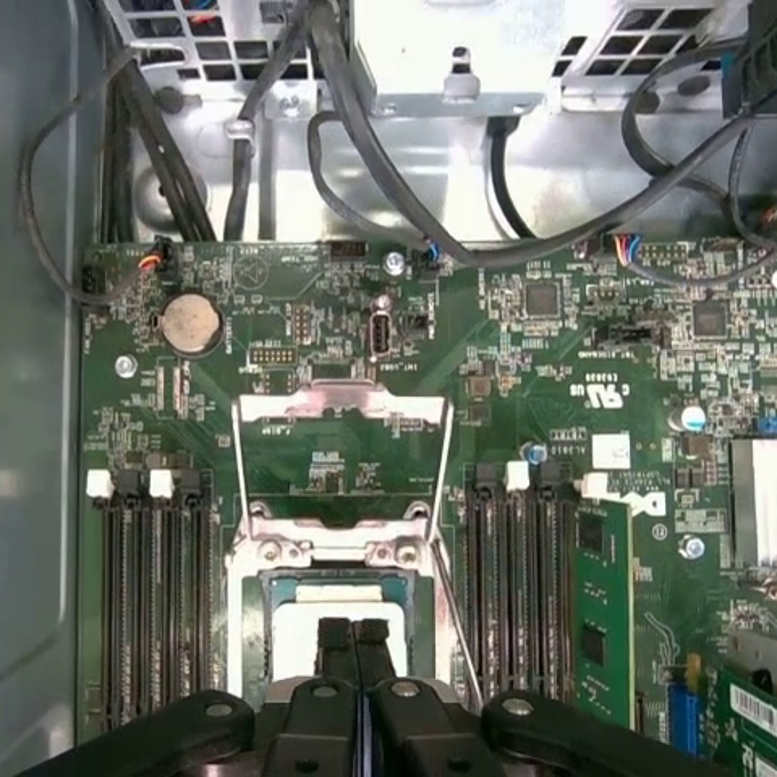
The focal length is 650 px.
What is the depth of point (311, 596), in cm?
21.3
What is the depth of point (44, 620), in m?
0.202
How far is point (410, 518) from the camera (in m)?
0.216
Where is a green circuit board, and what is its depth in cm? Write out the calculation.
Location: (594, 599)
Edges: (117, 491), (732, 492)
Span in the image = sqrt((732 - 117)^2 + (492 - 491)^2) = 615 px
Physical span: about 20.7 cm
Depth = focal length * physical span / span in the image = 650 * 20.7 / 615 = 21.9 cm
